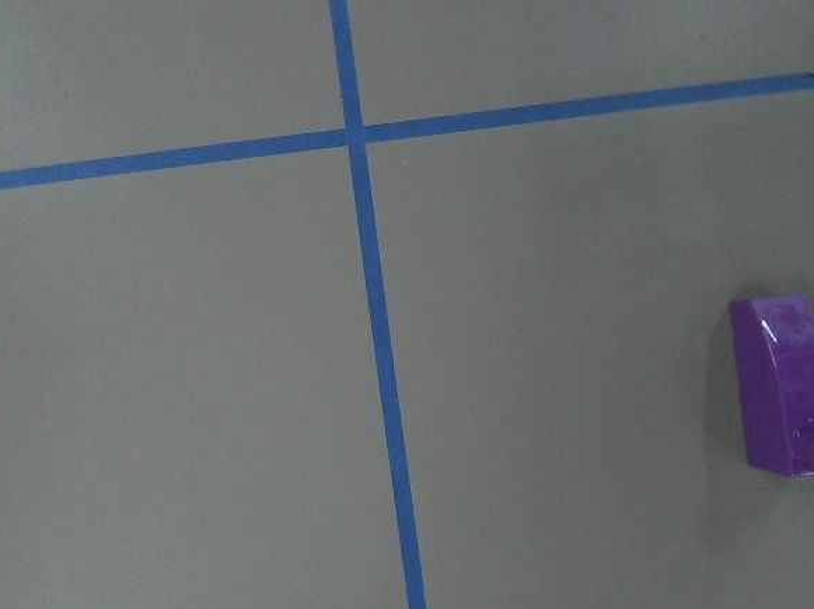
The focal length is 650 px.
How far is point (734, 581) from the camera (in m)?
0.371
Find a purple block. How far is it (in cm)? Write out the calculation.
Position in the image: (775, 403)
Edge pixels: (771, 297), (771, 472)
Apparent size = 472 - 297 = 175 px
Actual size: about 9.5 cm
Depth = focal length * actual size / apparent size = 650 * 9.5 / 175 = 35.3 cm
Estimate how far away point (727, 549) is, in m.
0.371
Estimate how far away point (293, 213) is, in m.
0.368
